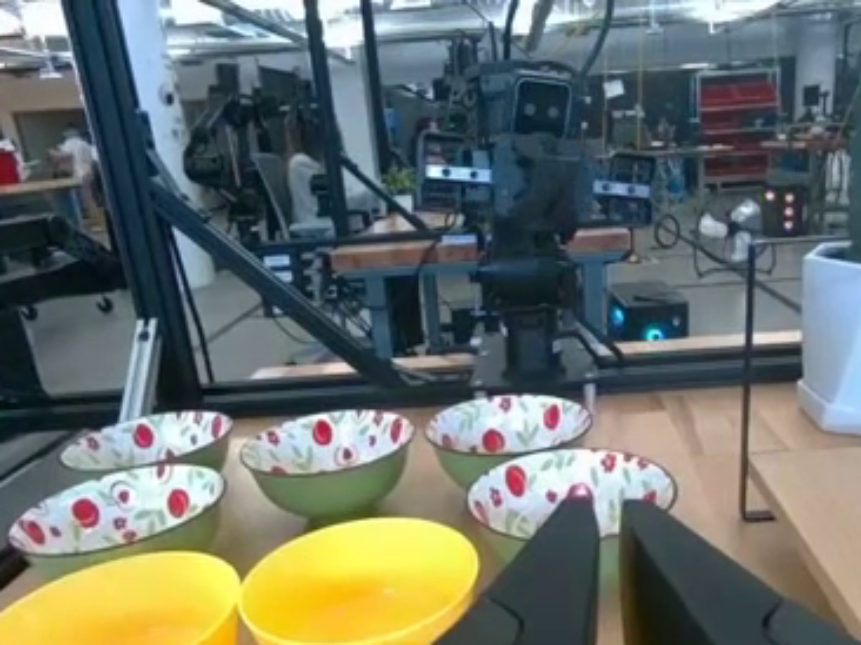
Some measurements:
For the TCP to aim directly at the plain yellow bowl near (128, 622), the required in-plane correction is 24.4 cm left and 20.8 cm down.
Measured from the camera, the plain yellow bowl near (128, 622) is 43.9 cm away.
